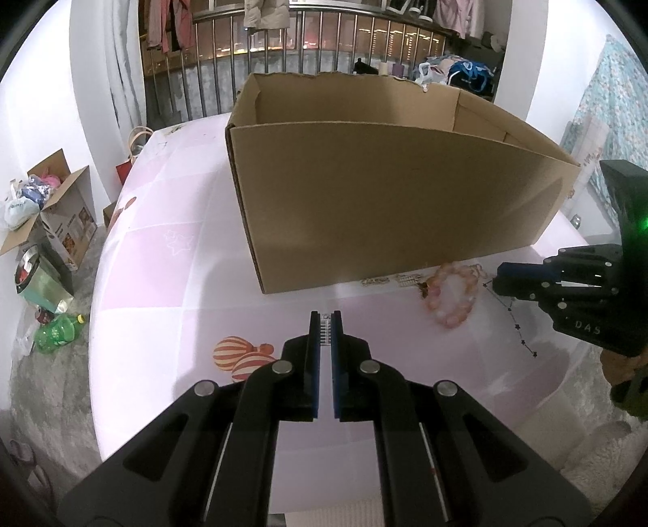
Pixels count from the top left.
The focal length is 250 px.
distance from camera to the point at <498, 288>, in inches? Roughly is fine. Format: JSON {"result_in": 6}
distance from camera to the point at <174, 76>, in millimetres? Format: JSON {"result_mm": 1435}
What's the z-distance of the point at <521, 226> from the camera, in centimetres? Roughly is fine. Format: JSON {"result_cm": 17}
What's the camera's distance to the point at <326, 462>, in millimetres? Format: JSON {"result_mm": 96}
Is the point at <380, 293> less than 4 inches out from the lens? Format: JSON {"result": false}
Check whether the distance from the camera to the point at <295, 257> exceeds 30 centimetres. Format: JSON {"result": false}
